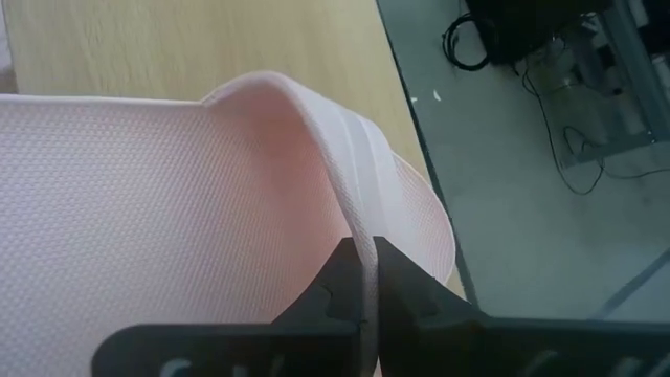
What is the distance between the camera and pixel <135, 23>?
[A] 0.29 m
[B] 0.47 m
[A] 0.29 m
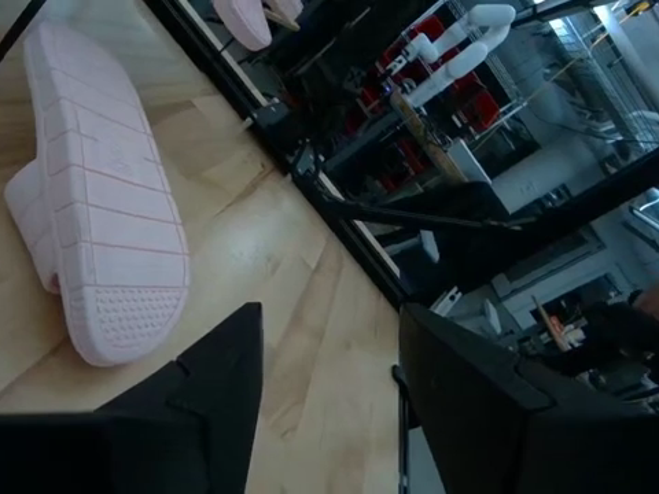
What is the distance between the camera and pixel <118, 277>?
[A] 0.24 m
[B] 0.37 m
[C] 0.16 m
[D] 0.10 m
[A] 0.24 m
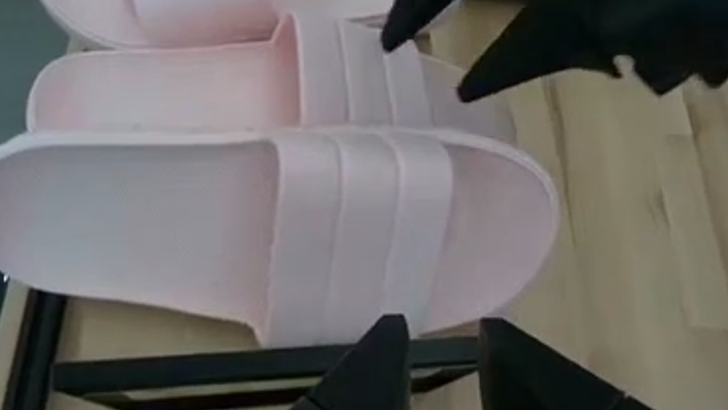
What is the distance between the camera and pixel <62, 373>?
[A] 0.29 m
[B] 0.12 m
[C] 0.45 m
[D] 0.19 m
[A] 0.29 m
